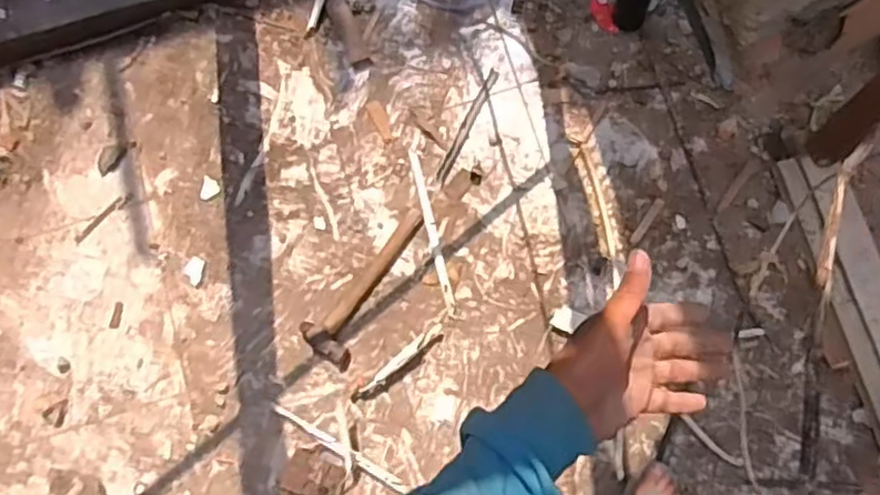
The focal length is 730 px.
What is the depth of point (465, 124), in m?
1.487
